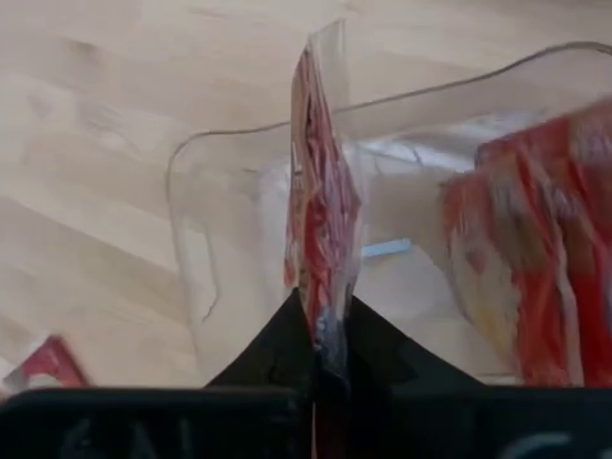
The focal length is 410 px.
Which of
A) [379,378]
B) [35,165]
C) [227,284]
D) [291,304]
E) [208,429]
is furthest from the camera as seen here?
[35,165]

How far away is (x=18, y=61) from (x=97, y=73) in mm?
112

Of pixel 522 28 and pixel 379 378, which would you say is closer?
pixel 379 378

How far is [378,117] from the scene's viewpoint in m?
0.32

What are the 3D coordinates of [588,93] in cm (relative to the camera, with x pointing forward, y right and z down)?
(27.8, 18.0, -8.7)

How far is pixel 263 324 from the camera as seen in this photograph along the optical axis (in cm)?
36.6

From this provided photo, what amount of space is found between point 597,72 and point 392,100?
12.6 cm

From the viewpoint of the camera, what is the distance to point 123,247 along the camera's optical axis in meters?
0.40

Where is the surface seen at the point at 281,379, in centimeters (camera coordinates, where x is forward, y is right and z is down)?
(6.0, -0.4, 2.2)

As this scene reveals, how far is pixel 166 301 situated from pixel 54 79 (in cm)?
25.9

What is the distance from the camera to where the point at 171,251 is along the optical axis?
1.268 ft

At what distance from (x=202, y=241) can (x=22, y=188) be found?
0.24m

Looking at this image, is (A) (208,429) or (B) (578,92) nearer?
(A) (208,429)

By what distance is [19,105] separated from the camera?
42.4cm

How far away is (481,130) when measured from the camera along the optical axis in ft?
0.98

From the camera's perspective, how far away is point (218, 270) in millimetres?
373

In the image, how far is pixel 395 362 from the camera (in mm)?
66
